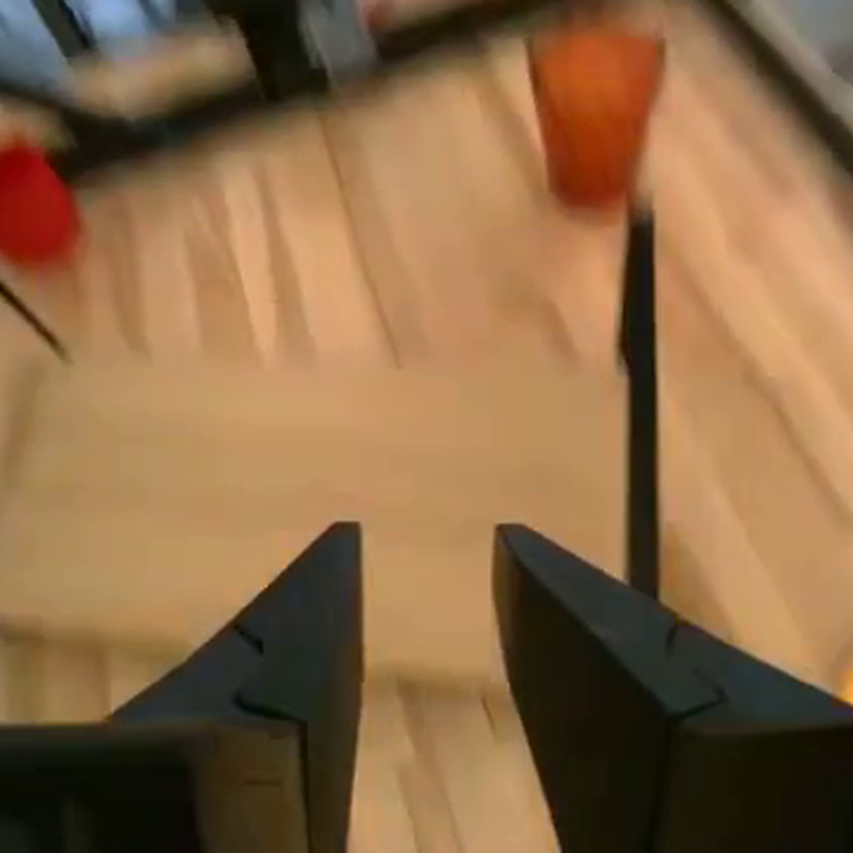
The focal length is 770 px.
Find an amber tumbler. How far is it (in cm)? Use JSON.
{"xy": [595, 62], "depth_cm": 51.8}
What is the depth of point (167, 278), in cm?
65.1
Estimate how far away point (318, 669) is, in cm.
6.5
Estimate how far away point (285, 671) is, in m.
0.07
